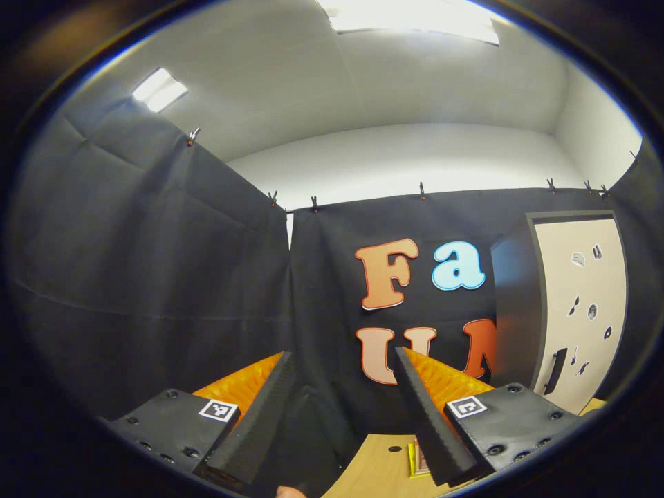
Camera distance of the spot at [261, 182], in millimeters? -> 1956 millimeters.
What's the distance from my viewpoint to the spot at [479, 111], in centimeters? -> 134.6 centimeters.
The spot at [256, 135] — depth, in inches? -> 76.9 inches.
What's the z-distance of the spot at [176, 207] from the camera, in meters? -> 0.510 meters.
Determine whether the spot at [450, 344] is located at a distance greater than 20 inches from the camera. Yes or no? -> Yes.
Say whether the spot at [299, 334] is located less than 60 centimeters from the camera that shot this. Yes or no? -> No.
